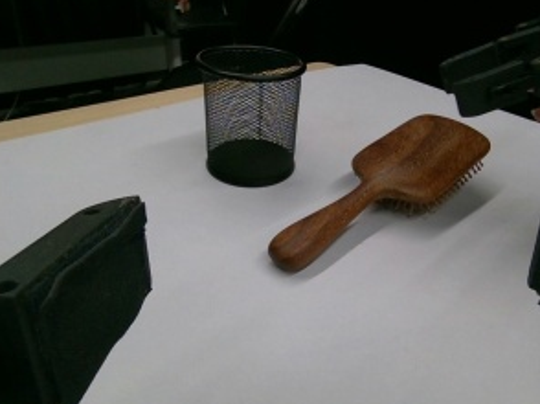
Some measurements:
The true width of the handle @ <303, 239> is 2.4 cm.
End to end, the cup @ <256, 138> spans about 12.6 cm.
Between the cup @ <256, 138> and the wooden hairbrush @ <421, 160>, the distance is 13.8 cm.
The width of the cup @ <256, 138> is 7.4 cm.
